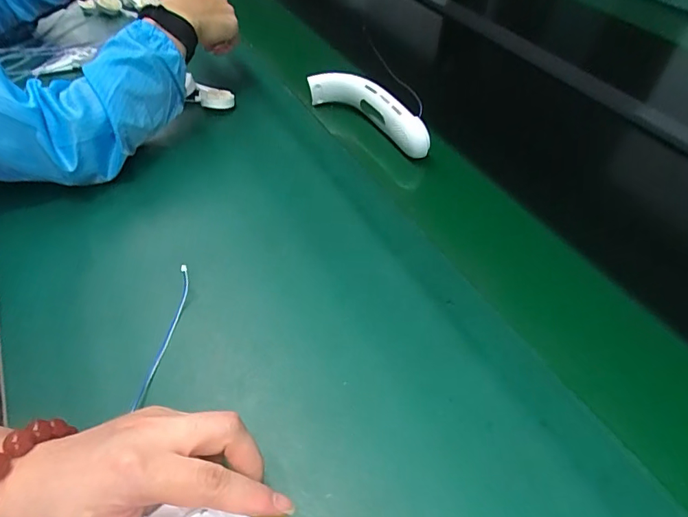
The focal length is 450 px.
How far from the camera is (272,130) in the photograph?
0.612m

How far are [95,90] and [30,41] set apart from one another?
47.4cm

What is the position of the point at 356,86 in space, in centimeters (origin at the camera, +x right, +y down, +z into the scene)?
(1.7, -23.1, 59.9)

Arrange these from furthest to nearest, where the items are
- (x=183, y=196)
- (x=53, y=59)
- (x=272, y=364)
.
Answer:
(x=53, y=59) > (x=183, y=196) > (x=272, y=364)

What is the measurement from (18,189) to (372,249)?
15.78 inches

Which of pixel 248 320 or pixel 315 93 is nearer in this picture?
pixel 248 320

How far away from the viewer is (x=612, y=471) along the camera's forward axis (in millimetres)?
314

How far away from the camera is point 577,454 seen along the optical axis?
0.320 metres

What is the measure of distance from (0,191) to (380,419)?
0.478 meters

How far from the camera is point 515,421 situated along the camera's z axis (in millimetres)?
336

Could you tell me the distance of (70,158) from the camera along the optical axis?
18.00 inches

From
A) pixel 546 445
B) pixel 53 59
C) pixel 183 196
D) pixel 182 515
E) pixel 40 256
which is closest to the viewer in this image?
pixel 182 515

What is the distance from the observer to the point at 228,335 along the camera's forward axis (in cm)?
39.0

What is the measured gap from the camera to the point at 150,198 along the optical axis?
50.5 centimetres

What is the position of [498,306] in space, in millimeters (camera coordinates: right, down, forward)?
(144, 45, 417)

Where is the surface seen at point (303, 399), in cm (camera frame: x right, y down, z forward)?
(-3.2, 11.1, 35.1)

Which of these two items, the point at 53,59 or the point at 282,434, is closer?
the point at 282,434

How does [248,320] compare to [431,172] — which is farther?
[431,172]

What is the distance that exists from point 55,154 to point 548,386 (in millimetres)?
502

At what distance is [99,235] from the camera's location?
18.34 inches

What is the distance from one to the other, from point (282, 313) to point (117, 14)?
0.728m

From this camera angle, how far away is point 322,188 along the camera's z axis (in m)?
0.514

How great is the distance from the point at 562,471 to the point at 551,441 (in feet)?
0.068
